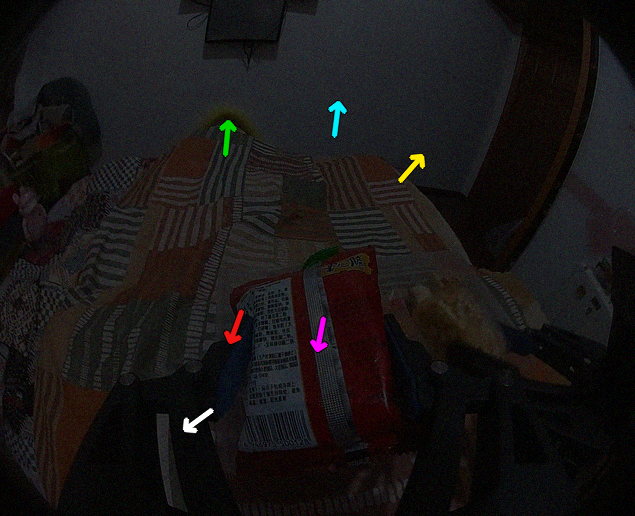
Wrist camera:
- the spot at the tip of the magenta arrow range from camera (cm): 10
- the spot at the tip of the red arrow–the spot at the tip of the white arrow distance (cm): 5
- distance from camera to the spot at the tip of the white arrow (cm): 5
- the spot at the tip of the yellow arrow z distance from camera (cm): 170
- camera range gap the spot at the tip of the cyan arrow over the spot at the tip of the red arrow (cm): 119
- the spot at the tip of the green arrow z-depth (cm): 118
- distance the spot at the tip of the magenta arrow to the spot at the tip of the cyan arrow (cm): 154
